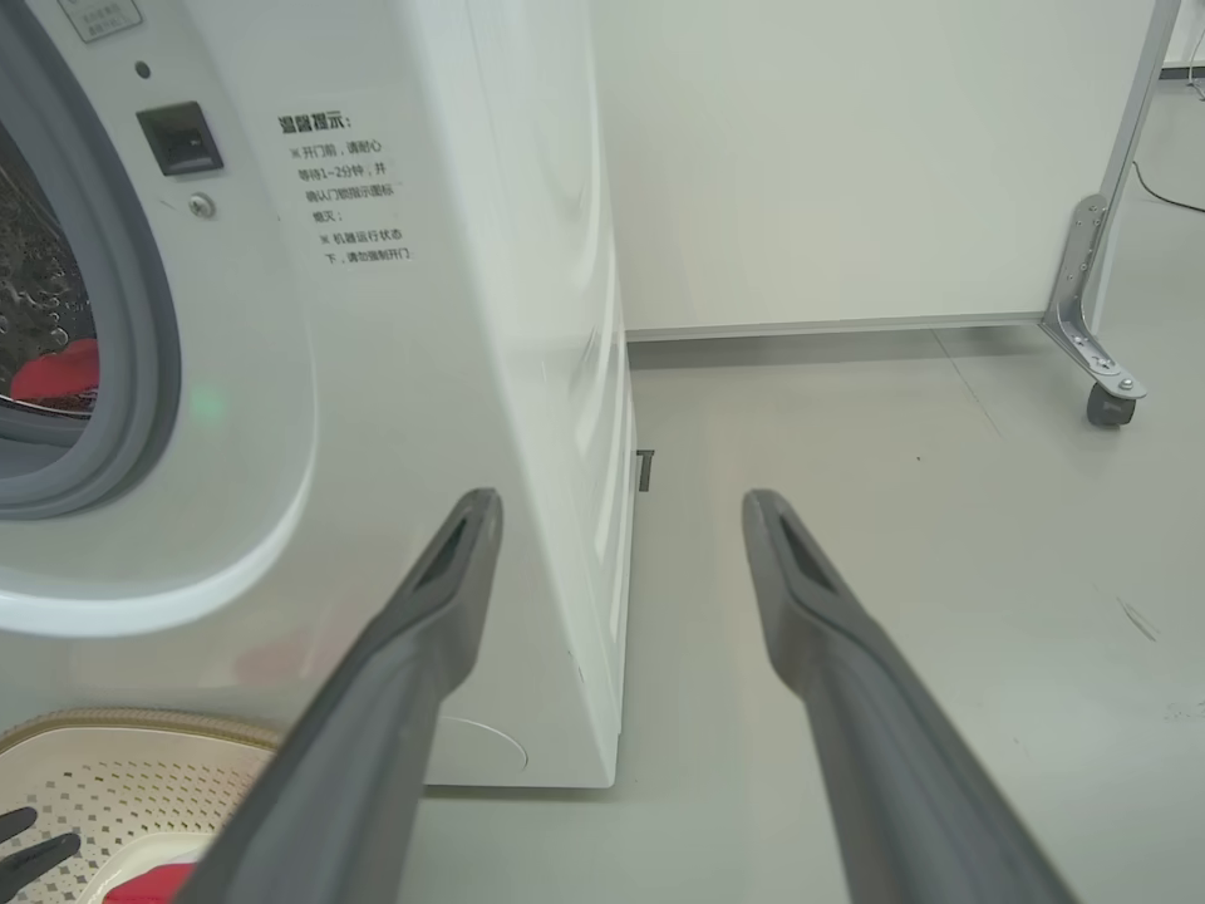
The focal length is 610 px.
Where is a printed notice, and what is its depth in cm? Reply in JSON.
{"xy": [333, 171], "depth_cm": 18.1}
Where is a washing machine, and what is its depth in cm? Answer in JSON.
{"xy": [211, 309], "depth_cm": 23.0}
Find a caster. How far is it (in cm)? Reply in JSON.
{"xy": [1108, 409], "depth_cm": 68.0}
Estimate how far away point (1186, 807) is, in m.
0.39
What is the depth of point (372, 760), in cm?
6.2
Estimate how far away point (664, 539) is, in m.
0.65
